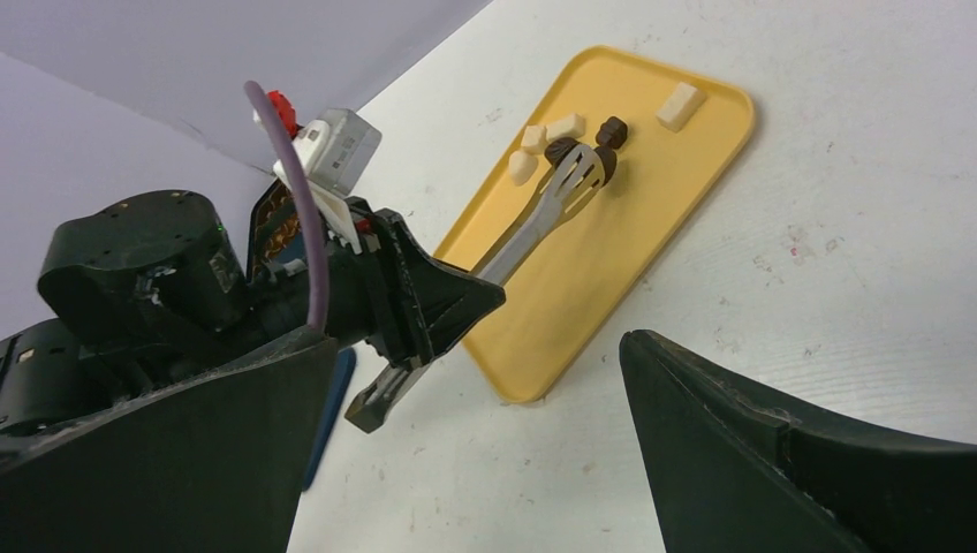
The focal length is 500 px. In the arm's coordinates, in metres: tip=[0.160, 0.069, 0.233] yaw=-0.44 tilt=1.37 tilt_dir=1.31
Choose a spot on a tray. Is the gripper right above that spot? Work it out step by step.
Tray: pixel (599, 265)
Going straight down, the gripper lands at: (730, 421)
Gap right in the image ≈ -0.079 m
Gap up in the image ≈ 0.134 m
Image right, in the arm's axes = (cos(yaw), sin(yaw)) = (cos(-0.44), sin(-0.44)) = (0.905, -0.426)
Image up, in the arm's axes = (-sin(yaw), cos(yaw)) = (0.426, 0.905)
Move = gap right * image right + gap up * image up = -0.079 * (0.905, -0.426) + 0.134 * (0.426, 0.905) = (-0.014, 0.155) m
Target = tip + move = (0.160, 0.069) + (-0.014, 0.155) = (0.146, 0.224) m
Length of the move = sqrt((-0.014)^2 + 0.155^2) = 0.156 m
Lined up (within 0.02 m)? 0.156 >= 0.02, so no
